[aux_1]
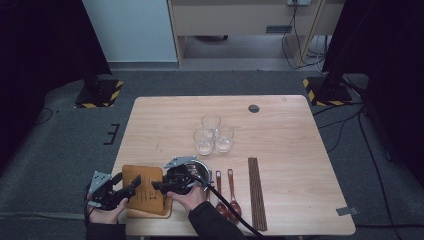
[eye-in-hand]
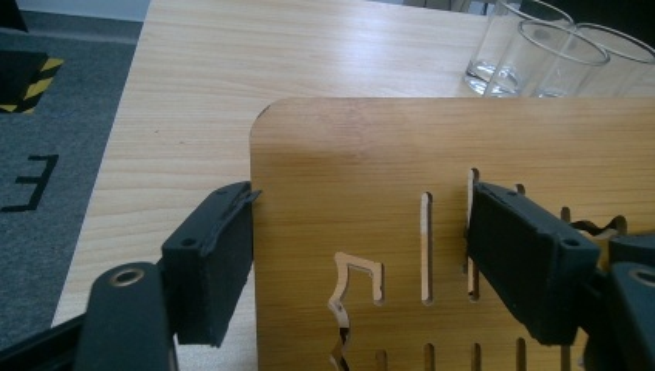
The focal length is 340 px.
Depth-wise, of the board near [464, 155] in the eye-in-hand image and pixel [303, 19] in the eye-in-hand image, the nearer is the board near [464, 155] in the eye-in-hand image.
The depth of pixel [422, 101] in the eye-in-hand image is 10 centimeters.
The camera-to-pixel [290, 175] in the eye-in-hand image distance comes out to 9 centimeters.
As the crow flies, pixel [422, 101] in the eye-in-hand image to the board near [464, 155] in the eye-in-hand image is 2 centimeters.
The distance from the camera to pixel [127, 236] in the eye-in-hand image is 18 centimeters.
